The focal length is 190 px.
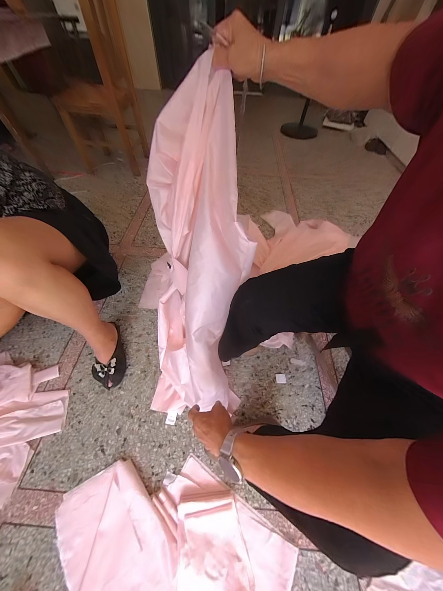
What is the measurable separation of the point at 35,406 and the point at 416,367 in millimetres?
989

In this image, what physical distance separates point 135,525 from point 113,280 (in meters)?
0.70

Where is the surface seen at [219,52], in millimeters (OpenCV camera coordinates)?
(-3, -444, 347)

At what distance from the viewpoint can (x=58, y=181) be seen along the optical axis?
1334 mm

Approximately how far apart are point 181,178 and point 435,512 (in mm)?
577

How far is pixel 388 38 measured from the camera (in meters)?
0.26

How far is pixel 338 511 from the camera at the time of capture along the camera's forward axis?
177 millimetres

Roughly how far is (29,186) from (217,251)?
553 mm

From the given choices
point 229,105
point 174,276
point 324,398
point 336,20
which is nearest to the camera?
point 229,105

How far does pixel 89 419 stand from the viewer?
628 millimetres

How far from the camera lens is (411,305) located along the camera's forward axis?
0.23 metres

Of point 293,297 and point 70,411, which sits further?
point 70,411

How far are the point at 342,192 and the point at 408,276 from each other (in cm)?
156.8

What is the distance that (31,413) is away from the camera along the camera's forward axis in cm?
61.9

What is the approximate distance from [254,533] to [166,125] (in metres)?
1.03

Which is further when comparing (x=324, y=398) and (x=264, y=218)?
(x=264, y=218)

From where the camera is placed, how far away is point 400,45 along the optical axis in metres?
0.25

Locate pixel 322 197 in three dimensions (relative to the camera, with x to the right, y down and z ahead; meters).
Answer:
(0.739, -0.722, 1.392)

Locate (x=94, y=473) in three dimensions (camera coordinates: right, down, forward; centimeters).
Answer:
(-37.3, 52.3, 55.8)

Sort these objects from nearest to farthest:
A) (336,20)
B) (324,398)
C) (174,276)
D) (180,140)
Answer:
1. (180,140)
2. (174,276)
3. (324,398)
4. (336,20)

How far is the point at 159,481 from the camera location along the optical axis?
55.7 cm

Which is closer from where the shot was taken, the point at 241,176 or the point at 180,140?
the point at 180,140

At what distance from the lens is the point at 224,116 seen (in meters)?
0.39
